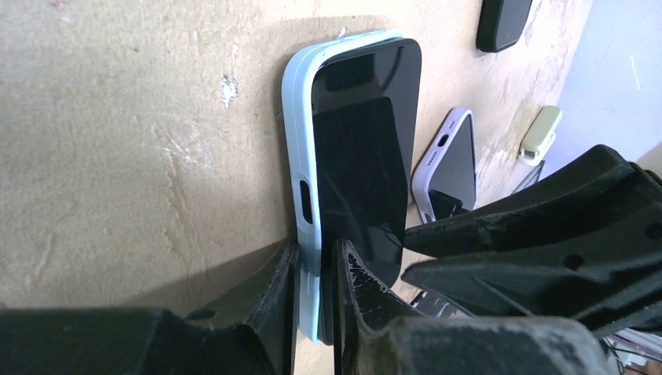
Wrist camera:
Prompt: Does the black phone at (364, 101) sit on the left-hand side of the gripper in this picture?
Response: no

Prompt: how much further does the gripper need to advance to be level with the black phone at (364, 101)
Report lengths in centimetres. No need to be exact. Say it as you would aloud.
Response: three centimetres

